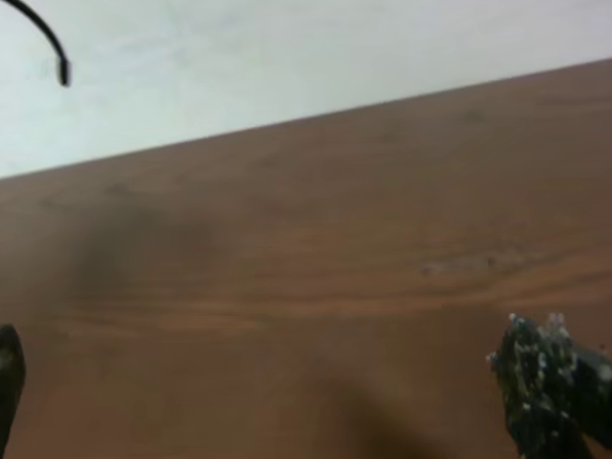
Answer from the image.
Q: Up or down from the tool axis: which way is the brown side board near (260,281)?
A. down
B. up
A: A
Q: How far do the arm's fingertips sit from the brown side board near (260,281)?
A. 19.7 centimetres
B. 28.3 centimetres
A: B
